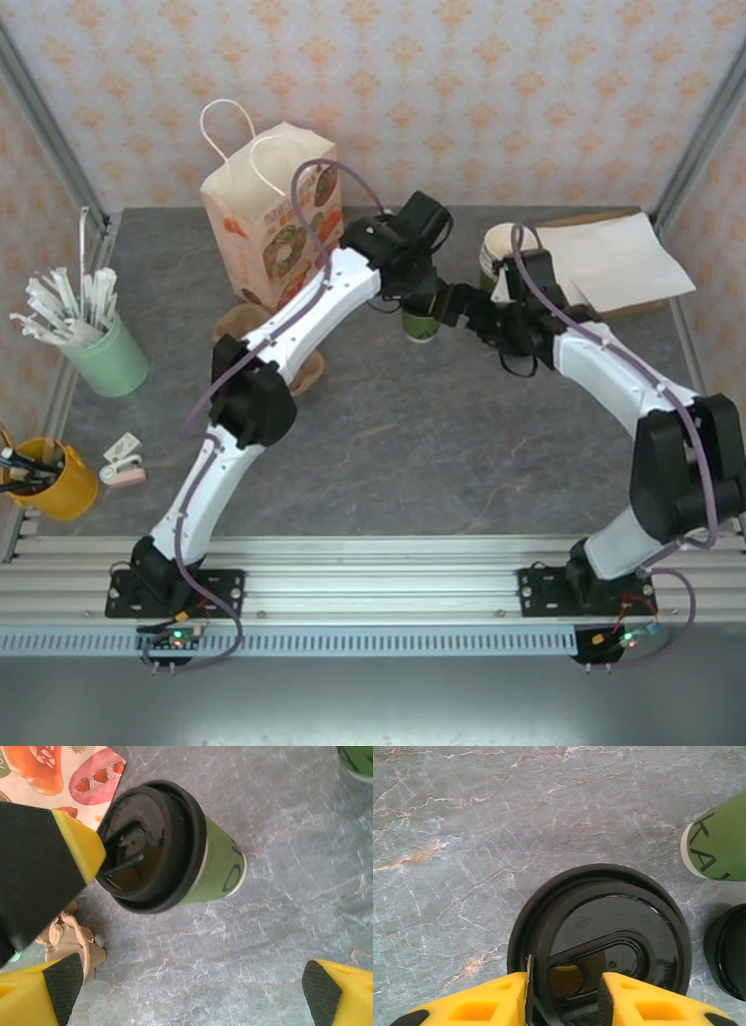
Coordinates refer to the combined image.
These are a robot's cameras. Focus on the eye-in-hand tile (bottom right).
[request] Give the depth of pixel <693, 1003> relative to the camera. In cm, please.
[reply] 6.8cm
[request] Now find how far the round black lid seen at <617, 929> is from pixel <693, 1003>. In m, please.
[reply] 0.042m
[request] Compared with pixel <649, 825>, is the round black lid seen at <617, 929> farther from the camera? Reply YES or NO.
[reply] NO
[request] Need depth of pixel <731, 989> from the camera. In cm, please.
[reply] 22.4cm
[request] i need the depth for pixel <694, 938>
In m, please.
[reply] 0.246m
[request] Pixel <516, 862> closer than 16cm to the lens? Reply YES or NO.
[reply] NO
